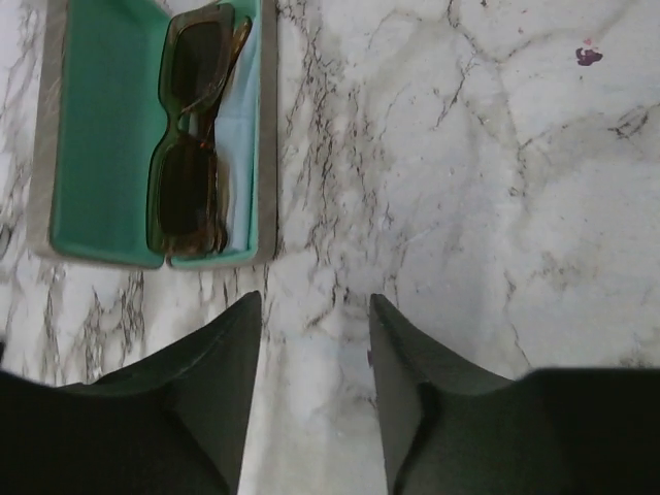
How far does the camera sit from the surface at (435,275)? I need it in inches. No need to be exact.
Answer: 7 inches
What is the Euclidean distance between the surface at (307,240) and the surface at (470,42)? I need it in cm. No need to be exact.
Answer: 12 centimetres
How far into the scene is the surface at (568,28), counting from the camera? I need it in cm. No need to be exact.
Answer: 17 centimetres
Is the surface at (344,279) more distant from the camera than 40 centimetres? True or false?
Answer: false
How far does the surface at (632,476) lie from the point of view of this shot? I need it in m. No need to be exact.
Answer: 0.03 metres
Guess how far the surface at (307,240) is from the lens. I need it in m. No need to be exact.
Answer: 0.21 metres
